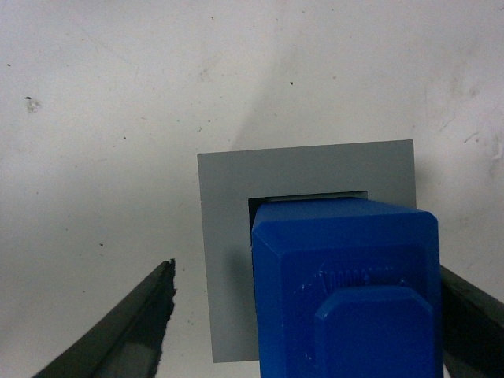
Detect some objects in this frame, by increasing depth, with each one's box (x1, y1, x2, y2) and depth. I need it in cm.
- blue plastic block: [252, 198, 443, 378]; 6.5 cm
- gray square plate: [198, 140, 416, 362]; 13.1 cm

